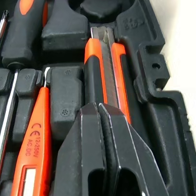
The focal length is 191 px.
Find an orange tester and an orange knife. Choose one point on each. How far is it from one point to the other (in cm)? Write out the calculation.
Orange tester: pixel (32, 160), depth ≈ 9.3 cm
Orange knife: pixel (102, 72), depth ≈ 11.9 cm
Difference in the image plane ≈ 6.1 cm
Depth difference = 11.9 - 9.3 = 2.6 cm
Straight-line distance = sqrt(difference in the image plane^2 + depth difference^2) = sqrt(6.1^2 + 2.6^2) = 6.6 cm
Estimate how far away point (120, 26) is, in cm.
14.3
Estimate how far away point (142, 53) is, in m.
0.119
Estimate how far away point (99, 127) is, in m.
0.067
